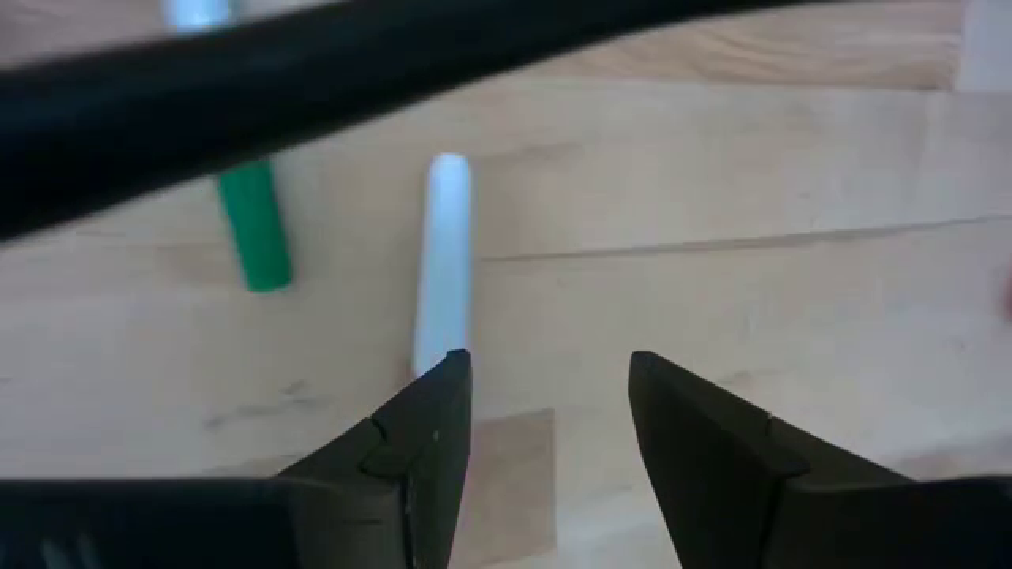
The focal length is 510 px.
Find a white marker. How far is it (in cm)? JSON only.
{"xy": [443, 252], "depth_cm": 12.3}
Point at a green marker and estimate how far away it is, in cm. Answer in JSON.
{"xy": [253, 222], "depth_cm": 10.4}
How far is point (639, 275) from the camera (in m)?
0.143
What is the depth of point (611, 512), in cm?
15.7
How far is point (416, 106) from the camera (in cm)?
11.5
